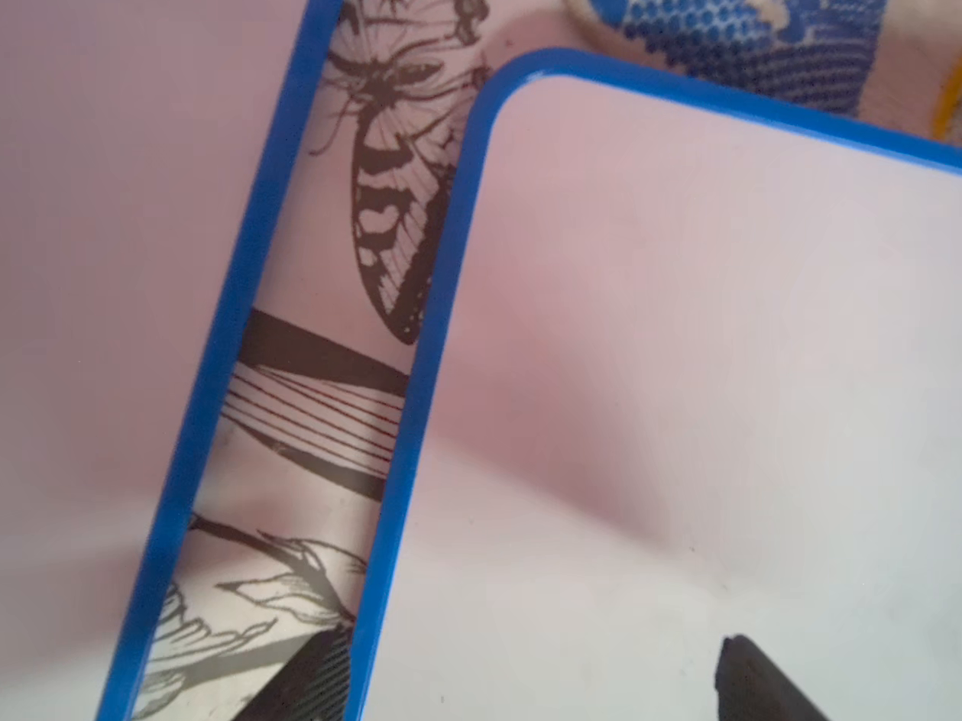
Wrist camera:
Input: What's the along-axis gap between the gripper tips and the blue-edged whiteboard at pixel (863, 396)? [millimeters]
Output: Roughly 42 millimeters.
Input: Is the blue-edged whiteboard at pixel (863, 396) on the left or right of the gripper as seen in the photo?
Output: I'd say right.
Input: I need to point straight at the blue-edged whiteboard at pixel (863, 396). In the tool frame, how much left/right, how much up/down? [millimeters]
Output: Shift 76 millimeters right and 30 millimeters up.
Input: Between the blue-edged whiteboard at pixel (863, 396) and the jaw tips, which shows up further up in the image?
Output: In the image, the blue-edged whiteboard at pixel (863, 396) appears further up.
